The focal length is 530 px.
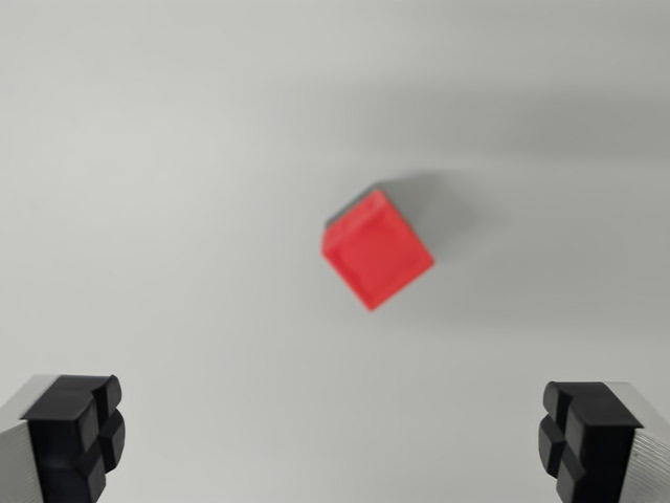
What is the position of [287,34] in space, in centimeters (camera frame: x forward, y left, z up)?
(40.8, 4.3, 16.8)

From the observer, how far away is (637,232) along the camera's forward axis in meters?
0.45

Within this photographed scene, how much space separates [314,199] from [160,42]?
6.59 inches

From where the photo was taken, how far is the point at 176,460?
1.638 feet

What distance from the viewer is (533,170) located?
0.44m

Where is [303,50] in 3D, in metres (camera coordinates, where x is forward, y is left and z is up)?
(0.411, 0.031, 0.157)

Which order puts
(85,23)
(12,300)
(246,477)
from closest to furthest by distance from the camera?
(85,23) < (12,300) < (246,477)

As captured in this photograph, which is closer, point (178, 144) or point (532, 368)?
point (178, 144)

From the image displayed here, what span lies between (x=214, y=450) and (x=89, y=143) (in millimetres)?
292

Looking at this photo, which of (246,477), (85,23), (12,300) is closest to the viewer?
(85,23)

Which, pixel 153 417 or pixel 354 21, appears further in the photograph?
pixel 153 417

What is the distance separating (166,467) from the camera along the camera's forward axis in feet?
1.64

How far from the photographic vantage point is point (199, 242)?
1.471 ft

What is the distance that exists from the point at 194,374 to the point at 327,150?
0.23 metres

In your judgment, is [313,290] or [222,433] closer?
[313,290]

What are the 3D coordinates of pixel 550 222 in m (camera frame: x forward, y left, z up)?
(0.450, -0.175, 0.026)

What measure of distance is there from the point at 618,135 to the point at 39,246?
48.5 centimetres

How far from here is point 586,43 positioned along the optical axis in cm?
41.4

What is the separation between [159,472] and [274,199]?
282mm

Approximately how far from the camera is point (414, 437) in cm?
49.9

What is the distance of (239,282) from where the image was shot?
45.8cm

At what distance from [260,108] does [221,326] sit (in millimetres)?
190

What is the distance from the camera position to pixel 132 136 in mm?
425
